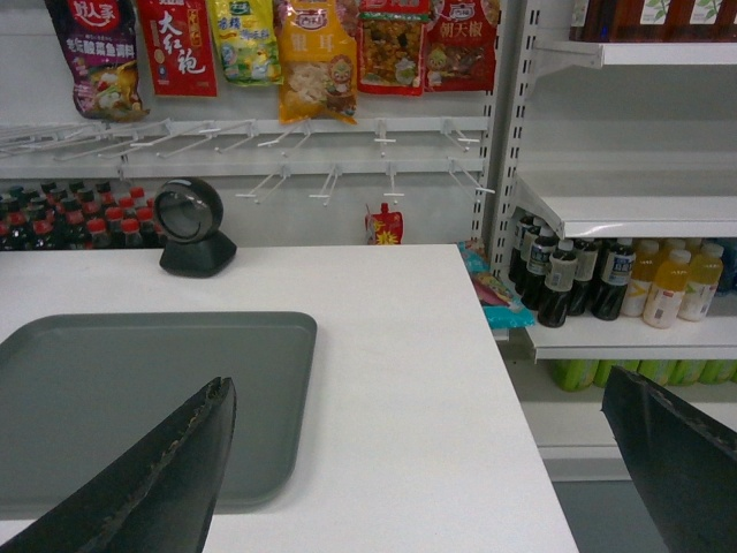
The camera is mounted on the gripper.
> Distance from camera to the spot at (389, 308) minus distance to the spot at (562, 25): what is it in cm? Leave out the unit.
-38.9
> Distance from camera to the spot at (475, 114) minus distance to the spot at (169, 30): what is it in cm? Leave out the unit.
14.3
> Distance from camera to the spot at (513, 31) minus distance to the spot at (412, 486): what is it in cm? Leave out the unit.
62.9
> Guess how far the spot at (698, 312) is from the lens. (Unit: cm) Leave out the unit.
104.1
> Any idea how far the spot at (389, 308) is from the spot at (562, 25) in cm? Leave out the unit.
79.7
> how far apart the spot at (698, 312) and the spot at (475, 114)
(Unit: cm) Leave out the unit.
68.1
